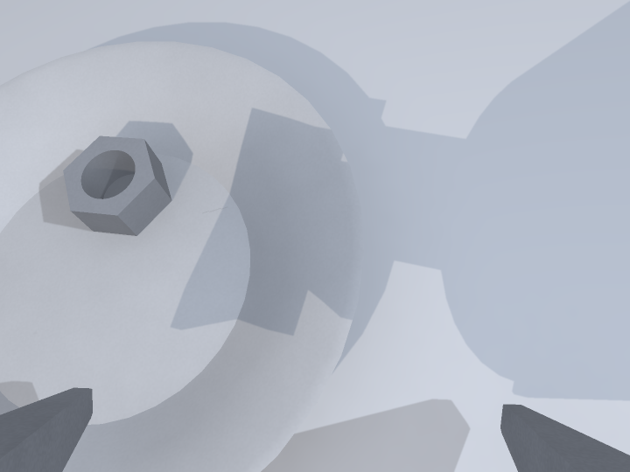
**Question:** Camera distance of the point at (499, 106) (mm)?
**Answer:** Somewhere near 184 millimeters.

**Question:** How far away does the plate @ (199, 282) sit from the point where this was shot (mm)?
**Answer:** I'd say 170 millimeters.

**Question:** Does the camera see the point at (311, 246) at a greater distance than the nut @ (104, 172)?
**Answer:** No.

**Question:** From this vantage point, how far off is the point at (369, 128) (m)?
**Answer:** Roughly 0.188 meters from the viewpoint.

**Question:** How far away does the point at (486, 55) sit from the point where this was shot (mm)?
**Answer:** It's 193 millimeters away.

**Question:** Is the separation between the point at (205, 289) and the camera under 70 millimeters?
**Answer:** No.

